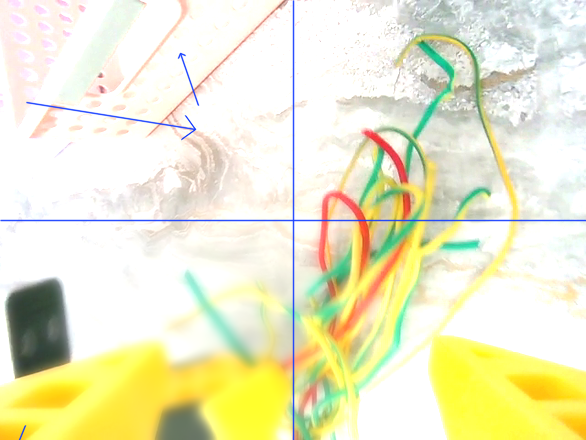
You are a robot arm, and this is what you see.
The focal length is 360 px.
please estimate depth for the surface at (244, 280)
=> around 22.1 cm
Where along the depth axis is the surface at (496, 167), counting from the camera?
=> around 13.3 cm
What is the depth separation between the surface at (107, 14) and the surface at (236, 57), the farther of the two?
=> around 7.1 cm
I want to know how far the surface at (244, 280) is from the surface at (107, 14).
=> around 15.1 cm
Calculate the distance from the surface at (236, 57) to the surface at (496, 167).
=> around 15.9 cm
